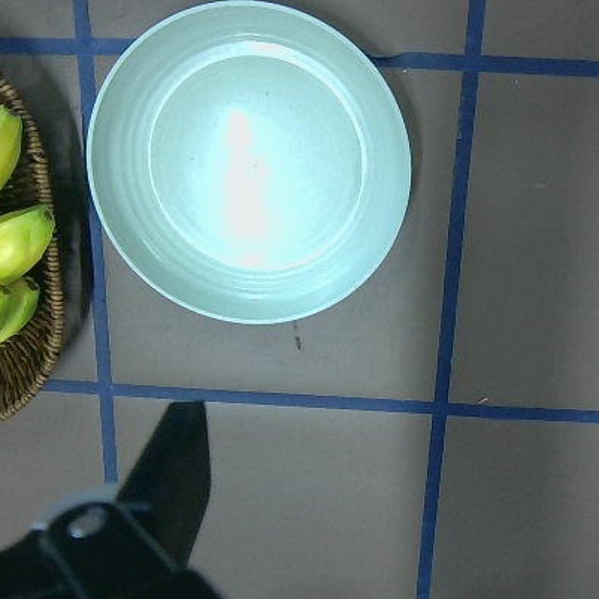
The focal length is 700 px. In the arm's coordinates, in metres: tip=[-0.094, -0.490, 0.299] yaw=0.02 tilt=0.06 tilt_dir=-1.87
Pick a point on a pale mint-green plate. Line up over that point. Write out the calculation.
Pale mint-green plate: at (250, 156)
Going straight down, the gripper lands at: (403, 187)
Gap right in the picture ≈ -0.096 m
Gap up in the picture ≈ 0.018 m
Picture right, in the arm's axes = (cos(yaw), sin(yaw)) = (cos(0.02), sin(0.02)) = (1.000, 0.020)
Picture up, in the arm's axes = (-sin(yaw), cos(yaw)) = (-0.020, 1.000)
Move = gap right · picture right + gap up · picture up = -0.096 · (1.000, 0.020) + 0.018 · (-0.020, 1.000) = (-0.096, 0.016) m
Goal = tip + move = (-0.094, -0.490) + (-0.096, 0.016) = (-0.190, -0.474) m
Distance to move = √((-0.096)² + 0.016²) = 0.097 m
Already lined up (within 0.02 m)? 0.097 ≥ 0.02, so no
